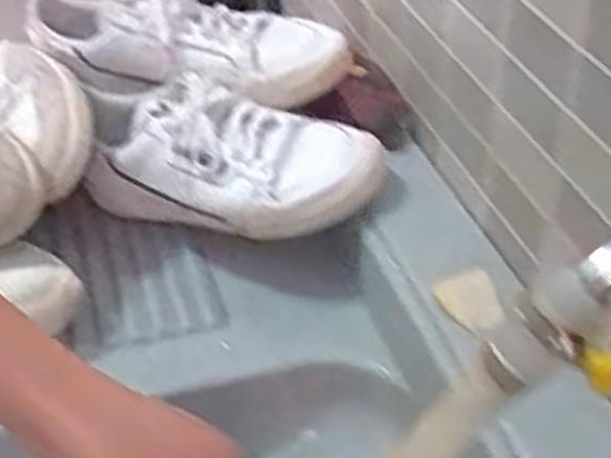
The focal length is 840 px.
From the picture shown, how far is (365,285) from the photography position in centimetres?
63.7

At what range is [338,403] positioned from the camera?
620 mm

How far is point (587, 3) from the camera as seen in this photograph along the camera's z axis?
403mm

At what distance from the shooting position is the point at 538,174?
1.655 feet

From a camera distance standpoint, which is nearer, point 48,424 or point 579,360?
point 579,360

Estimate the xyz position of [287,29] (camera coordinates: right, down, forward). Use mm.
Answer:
(-14, -165, 692)

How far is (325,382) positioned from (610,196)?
278 millimetres

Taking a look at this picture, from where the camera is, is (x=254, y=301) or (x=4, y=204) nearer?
(x=4, y=204)

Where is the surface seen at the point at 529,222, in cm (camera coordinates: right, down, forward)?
(14.5, -0.4, 53.0)

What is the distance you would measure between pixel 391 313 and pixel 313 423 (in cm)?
9.9

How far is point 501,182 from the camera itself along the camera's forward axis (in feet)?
1.81

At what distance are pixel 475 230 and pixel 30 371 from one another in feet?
1.09

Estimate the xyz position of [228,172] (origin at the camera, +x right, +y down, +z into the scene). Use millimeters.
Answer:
(-56, -41, 617)

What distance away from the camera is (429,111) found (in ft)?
2.09

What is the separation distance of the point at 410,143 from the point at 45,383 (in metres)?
0.38

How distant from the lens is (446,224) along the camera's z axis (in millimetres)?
623

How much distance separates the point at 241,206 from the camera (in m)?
0.62

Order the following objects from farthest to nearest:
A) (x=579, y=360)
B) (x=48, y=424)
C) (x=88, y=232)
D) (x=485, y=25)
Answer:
(x=88, y=232) > (x=485, y=25) > (x=48, y=424) > (x=579, y=360)

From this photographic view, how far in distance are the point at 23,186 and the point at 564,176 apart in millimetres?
354

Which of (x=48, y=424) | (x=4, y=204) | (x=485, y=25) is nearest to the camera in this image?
(x=48, y=424)

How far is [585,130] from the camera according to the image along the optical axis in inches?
17.32

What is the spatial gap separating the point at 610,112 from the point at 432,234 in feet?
0.73
